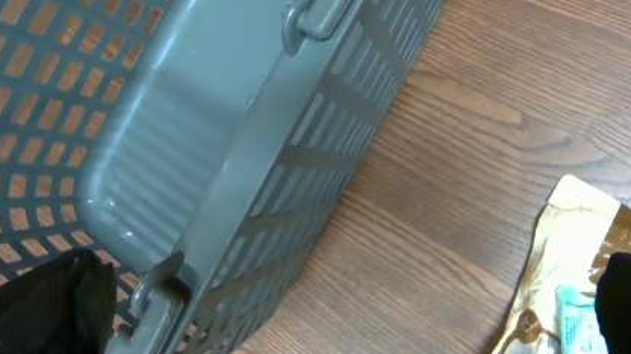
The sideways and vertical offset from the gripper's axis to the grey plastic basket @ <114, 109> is 21.4 cm to the left and 13.4 cm down.
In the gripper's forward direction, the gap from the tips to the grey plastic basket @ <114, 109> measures 34.1 cm.
